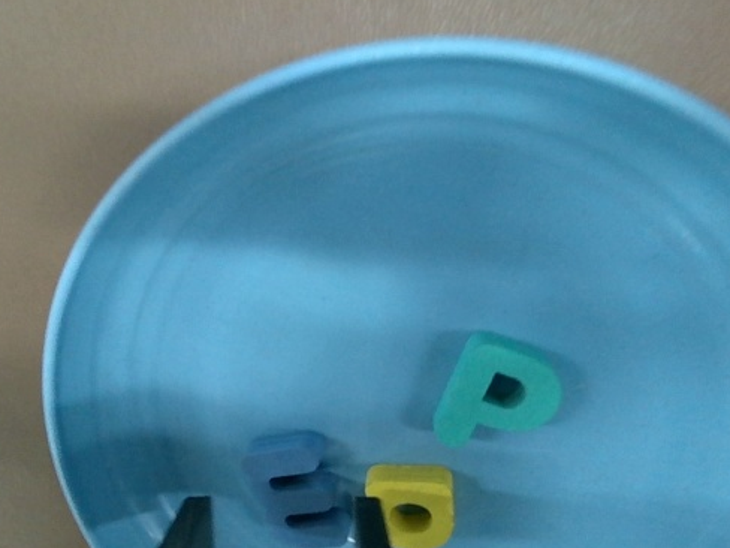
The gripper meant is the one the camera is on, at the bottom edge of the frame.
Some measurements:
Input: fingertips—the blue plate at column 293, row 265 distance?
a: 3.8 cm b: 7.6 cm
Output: b
